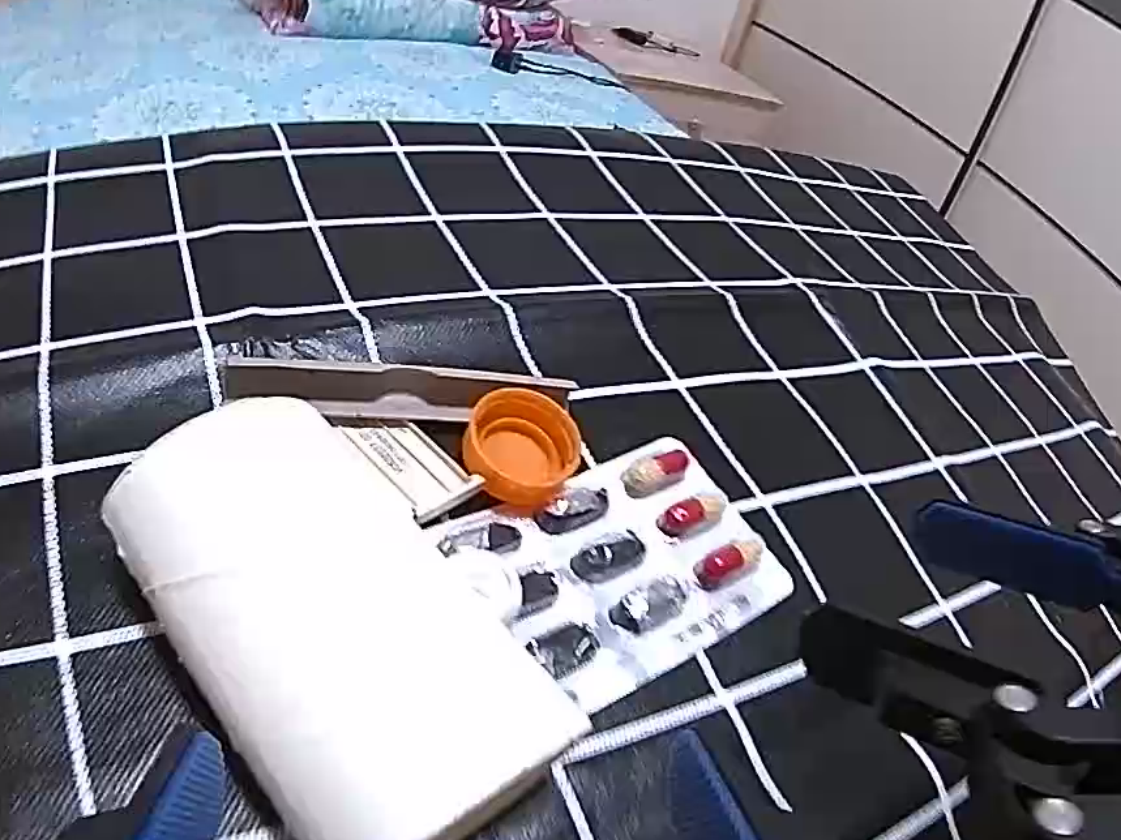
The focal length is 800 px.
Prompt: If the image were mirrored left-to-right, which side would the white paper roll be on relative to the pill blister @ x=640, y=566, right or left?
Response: right

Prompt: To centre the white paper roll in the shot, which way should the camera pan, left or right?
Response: left

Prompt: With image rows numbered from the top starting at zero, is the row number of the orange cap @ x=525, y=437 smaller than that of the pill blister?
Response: yes

